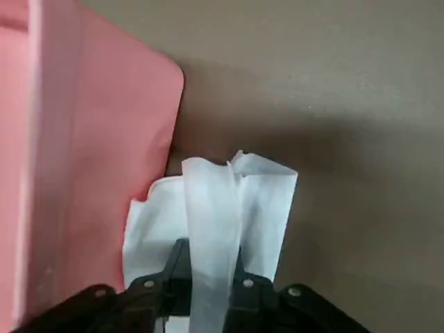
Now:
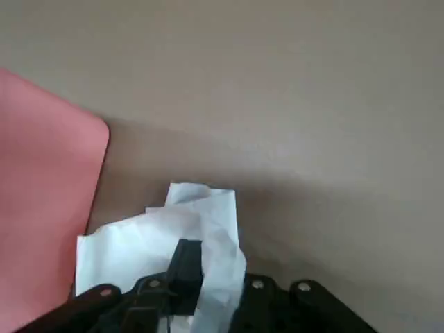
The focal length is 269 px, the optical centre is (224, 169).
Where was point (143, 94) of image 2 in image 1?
[216, 25]
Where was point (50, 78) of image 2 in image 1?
[113, 12]
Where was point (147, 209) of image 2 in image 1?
[223, 160]
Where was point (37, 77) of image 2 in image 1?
[99, 13]
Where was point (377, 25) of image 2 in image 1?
out of view
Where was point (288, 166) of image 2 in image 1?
[400, 113]
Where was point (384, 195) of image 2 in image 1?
out of view
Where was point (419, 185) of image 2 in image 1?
out of view
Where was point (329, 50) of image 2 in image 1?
out of view
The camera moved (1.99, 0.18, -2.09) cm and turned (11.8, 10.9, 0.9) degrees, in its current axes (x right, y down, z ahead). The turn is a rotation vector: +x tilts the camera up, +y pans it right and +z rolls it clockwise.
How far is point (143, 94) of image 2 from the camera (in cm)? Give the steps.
In image 1: (216, 25)
Lens distortion: small
With the camera's turn undone = (216, 25) rotated by (-11.8, -10.9, -0.9) degrees = (165, 88)
Disparity in x = 165 - 143 = 22 px
Pixels from centre = 165 - 224 = -59 px
Depth = (focal length * move right - pixels from centre * move ahead) / disparity = (269 * 1.99 - (-59) * (-2.09)) / 22 = (535.31 - 123.31) / 22 = 412 / 22 = 18.7 cm
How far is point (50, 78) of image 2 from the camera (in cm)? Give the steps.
In image 1: (113, 12)
Lens distortion: small
With the camera's turn undone = (113, 12) rotated by (-11.8, -10.9, -0.9) degrees = (60, 70)
Disparity in x = 60 - 50 = 10 px
Pixels from centre = 60 - 224 = -164 px
Depth = (focal length * move right - pixels from centre * move ahead) / disparity = (269 * 1.99 - (-164) * (-2.09)) / 10 = (535.31 - 342.76) / 10 = 192.55 / 10 = 19.3 cm
